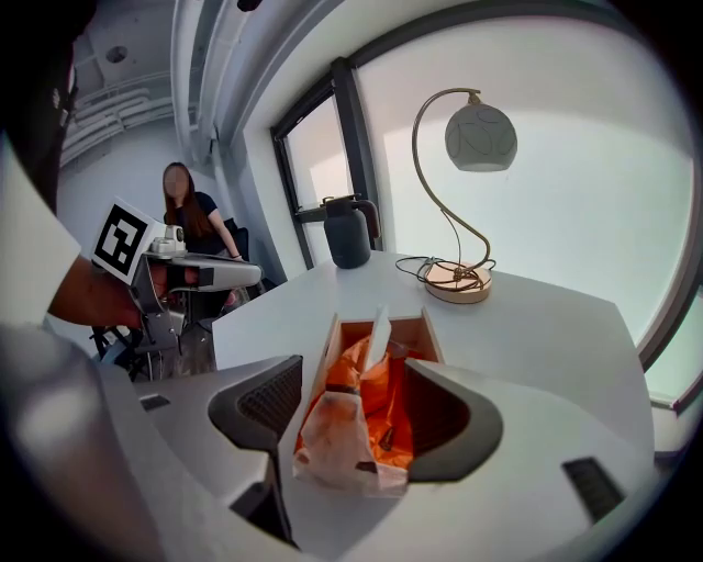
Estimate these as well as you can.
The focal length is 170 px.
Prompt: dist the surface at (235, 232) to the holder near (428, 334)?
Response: approximately 194.4cm

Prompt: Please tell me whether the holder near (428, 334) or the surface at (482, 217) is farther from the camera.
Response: the surface at (482, 217)

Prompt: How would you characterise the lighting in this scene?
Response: Bright, with light from the windows.

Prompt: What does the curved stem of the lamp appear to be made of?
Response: The curved stem appears to be made of brass-coloured metal.

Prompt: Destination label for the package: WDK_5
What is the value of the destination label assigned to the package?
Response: WDK_5

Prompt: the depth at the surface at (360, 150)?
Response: approximately 72.4cm

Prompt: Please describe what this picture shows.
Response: A wide-angle view from a gripper shows its dark jaws around an orange and white package in an open box on a white table, with a lamp and a dark jug nearby and a person in the background.

